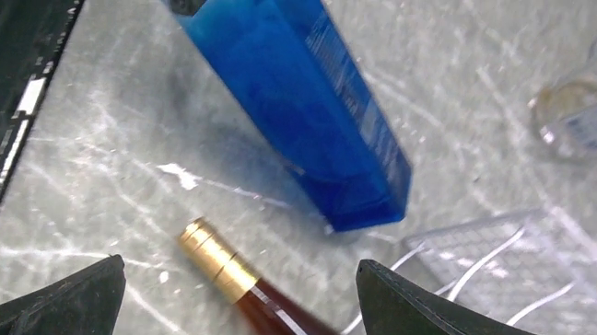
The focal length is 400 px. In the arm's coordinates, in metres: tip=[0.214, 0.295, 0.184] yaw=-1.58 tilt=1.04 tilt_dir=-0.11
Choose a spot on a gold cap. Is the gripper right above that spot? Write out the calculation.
Gold cap: at (212, 253)
Going straight down, the gripper lands at: (212, 275)
Offset right in the picture ≈ -0.001 m
Offset up in the picture ≈ 0.015 m
Picture right, in the arm's axes = (cos(yaw), sin(yaw)) = (cos(-1.58), sin(-1.58)) = (-0.009, -1.000)
Picture up, in the arm's axes = (-sin(yaw), cos(yaw)) = (1.000, -0.009)
Move = offset right * picture right + offset up * picture up = -0.001 * (-0.009, -1.000) + 0.015 * (1.000, -0.009) = (0.015, 0.001) m
Target = tip + move = (0.214, 0.295) + (0.015, 0.001) = (0.229, 0.296) m
Length of the move = sqrt(0.015^2 + 0.001^2) = 0.015 m
Lined up (within 0.02 m)? 0.015 < 0.02, so yes
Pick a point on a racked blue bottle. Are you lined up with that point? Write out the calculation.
Racked blue bottle: at (269, 41)
Going straight down, the gripper lands at: (212, 275)
Offset right in the picture ≈ 0.021 m
Offset up in the picture ≈ 0.122 m
Picture right, in the arm's axes = (cos(yaw), sin(yaw)) = (cos(-1.58), sin(-1.58)) = (-0.009, -1.000)
Picture up, in the arm's axes = (-sin(yaw), cos(yaw)) = (1.000, -0.009)
Move = offset right * picture right + offset up * picture up = 0.021 * (-0.009, -1.000) + 0.122 * (1.000, -0.009) = (0.122, -0.022) m
Target = tip + move = (0.214, 0.295) + (0.122, -0.022) = (0.336, 0.273) m
Length of the move = sqrt(0.122^2 + (-0.022)^2) = 0.124 m
Lined up (within 0.02 m)? 0.124 >= 0.02, so no
